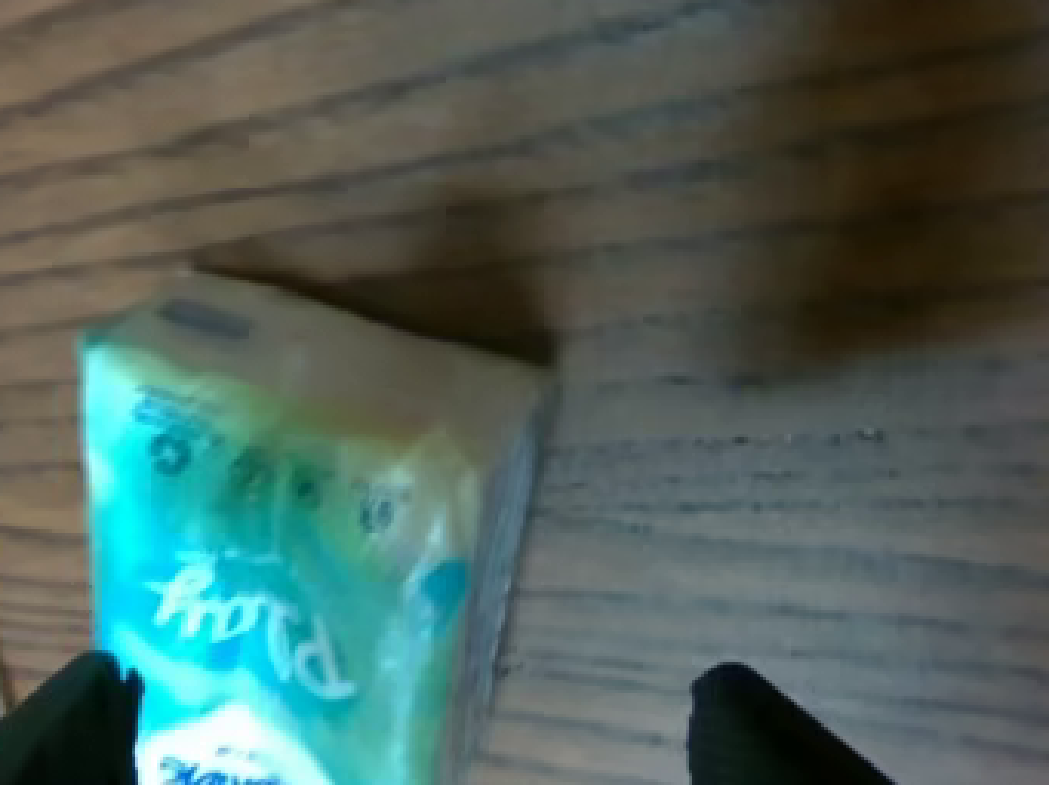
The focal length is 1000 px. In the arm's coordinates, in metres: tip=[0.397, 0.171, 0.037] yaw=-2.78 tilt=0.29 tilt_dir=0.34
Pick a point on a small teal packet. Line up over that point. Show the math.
Small teal packet: at (306, 438)
Where the gripper would land: (457, 657)
Gap right in the image ≈ -0.017 m
Gap up in the image ≈ 0.021 m
Image right, in the arm's axes = (cos(yaw), sin(yaw)) = (cos(-2.78), sin(-2.78)) = (-0.935, -0.354)
Image up, in the arm's axes = (-sin(yaw), cos(yaw)) = (0.354, -0.935)
Move = gap right × image right + gap up × image up = -0.017 × (-0.935, -0.354) + 0.021 × (0.354, -0.935) = (0.023, -0.014) m
Target = tip + move = (0.397, 0.171) + (0.023, -0.014) = (0.420, 0.157) m
Length of the move = √(0.023² + (-0.014)²) = 0.027 m
Lined up already (within 0.02 m)? 0.027 ≥ 0.02, so no
